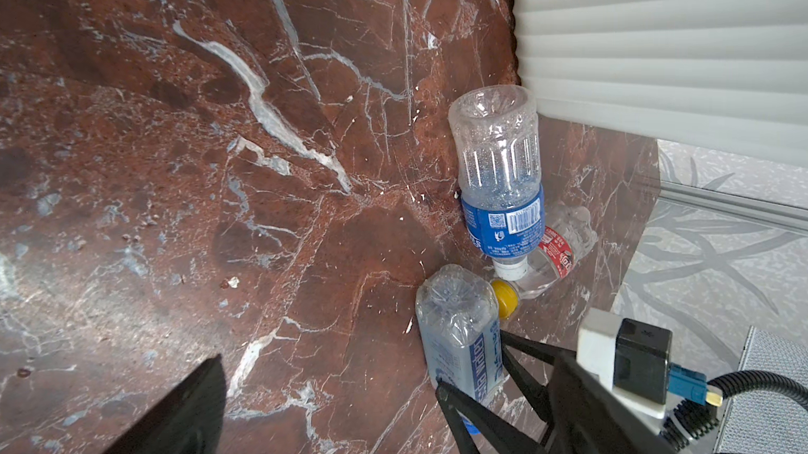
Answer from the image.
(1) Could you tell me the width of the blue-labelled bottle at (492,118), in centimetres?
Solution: 5.9cm
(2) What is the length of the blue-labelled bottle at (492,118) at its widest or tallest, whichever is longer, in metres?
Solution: 0.163m
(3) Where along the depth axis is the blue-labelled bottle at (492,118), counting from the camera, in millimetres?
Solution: 242mm
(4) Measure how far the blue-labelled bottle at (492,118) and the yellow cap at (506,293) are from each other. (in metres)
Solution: 0.165m
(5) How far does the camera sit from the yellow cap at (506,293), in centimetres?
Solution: 32.5cm
